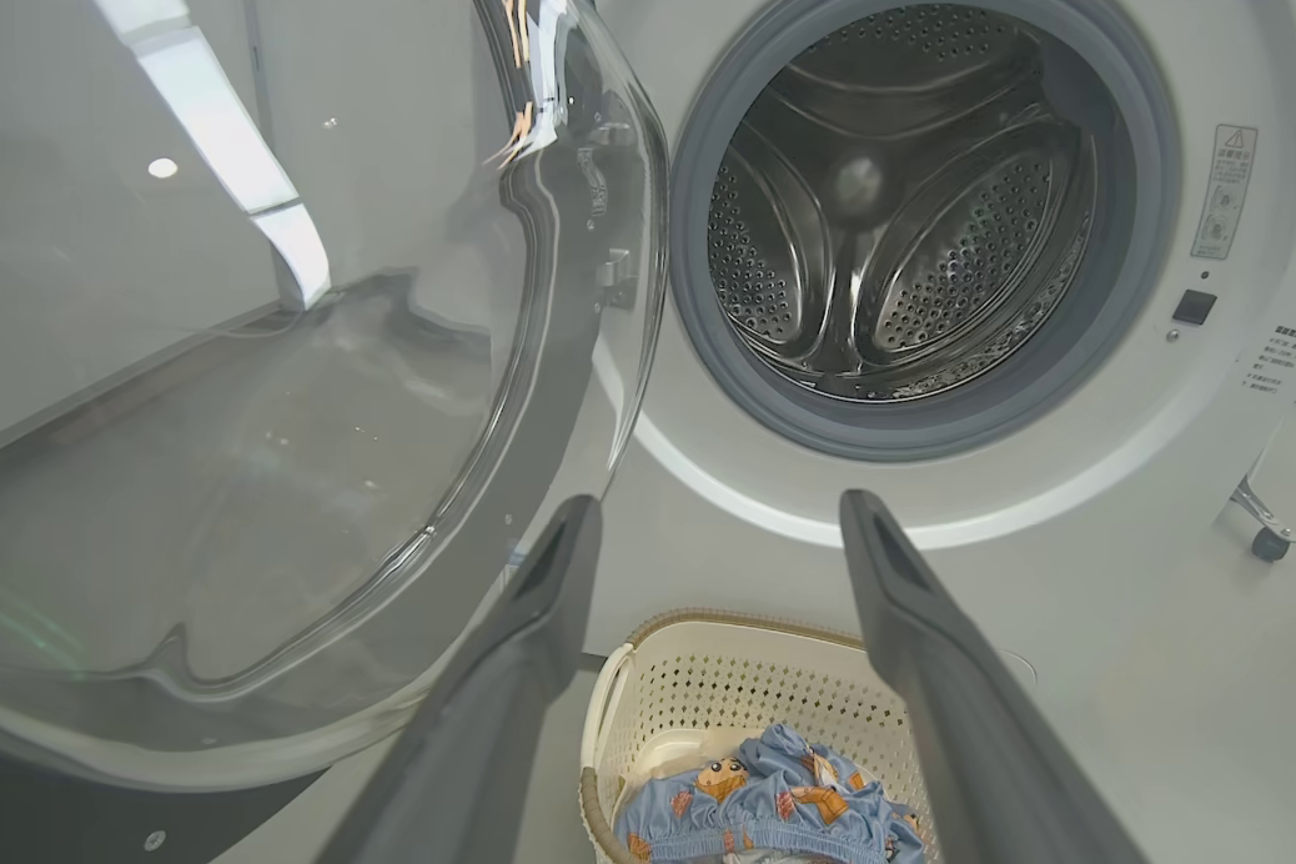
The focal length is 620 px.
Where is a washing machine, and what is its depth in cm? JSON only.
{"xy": [1023, 366], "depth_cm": 39.3}
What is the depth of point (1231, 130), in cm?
31.3
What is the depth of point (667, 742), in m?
0.49
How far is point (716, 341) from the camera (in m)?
0.37
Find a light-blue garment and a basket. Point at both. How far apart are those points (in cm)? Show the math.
Light-blue garment: at (784, 797), depth ≈ 39.1 cm
Basket: at (717, 674), depth ≈ 48.7 cm
Gap across the image ≈ 5.6 cm
Depth gap = 48.7 - 39.1 = 9.6 cm
Total distance = √(gap across the image² + depth gap²) = √(5.6² + 9.6²) = 11.1 cm
